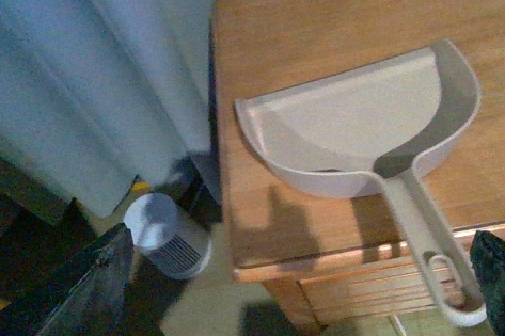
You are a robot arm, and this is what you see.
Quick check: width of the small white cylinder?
11.2cm
